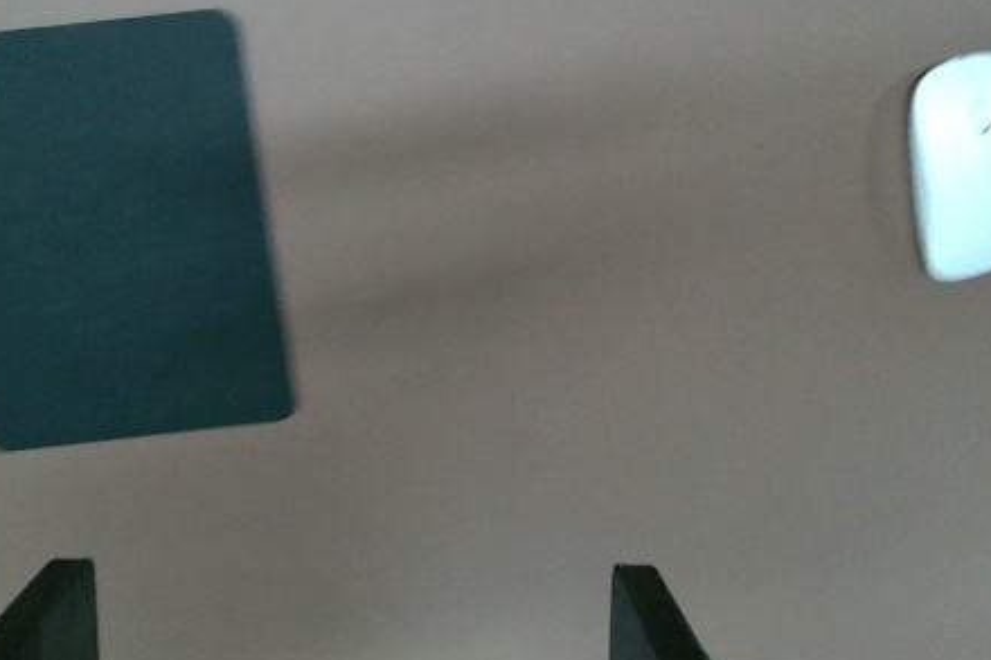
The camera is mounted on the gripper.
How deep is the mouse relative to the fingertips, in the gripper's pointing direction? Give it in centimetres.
26.4
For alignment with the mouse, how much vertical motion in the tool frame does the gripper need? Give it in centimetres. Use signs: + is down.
-9.9
